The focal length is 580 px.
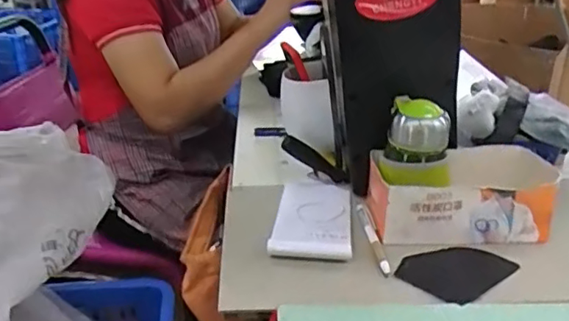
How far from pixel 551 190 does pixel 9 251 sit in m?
0.621

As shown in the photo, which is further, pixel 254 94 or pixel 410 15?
pixel 254 94

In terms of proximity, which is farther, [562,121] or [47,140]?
[47,140]

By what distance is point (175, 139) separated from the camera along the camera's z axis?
1.107m

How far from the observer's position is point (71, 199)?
807 mm

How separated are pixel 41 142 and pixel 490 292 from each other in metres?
0.595

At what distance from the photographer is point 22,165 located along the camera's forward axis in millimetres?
747

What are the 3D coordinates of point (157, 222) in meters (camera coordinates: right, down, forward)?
(-0.231, 0.113, 1.048)

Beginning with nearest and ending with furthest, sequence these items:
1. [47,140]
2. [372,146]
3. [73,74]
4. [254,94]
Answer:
[372,146]
[47,140]
[254,94]
[73,74]

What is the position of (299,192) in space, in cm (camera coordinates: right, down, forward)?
(1.9, 4.0, 71.8)

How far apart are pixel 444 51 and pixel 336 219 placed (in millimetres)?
219

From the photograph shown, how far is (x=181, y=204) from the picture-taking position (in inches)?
41.11

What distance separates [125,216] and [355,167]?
0.509 metres

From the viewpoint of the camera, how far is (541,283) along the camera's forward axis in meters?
0.581

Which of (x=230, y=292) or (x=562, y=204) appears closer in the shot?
(x=230, y=292)

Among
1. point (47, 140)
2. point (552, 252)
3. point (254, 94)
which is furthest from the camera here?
point (254, 94)

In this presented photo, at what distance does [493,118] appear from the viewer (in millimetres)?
730

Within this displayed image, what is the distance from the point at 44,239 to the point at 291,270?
32.0 centimetres

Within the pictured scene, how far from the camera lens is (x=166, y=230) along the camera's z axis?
1.043m

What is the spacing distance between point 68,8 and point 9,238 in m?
0.498

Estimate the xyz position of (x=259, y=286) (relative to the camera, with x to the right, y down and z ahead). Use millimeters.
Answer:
(-24, 122, 557)

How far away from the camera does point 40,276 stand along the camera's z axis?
0.647 meters

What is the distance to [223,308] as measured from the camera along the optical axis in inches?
21.21
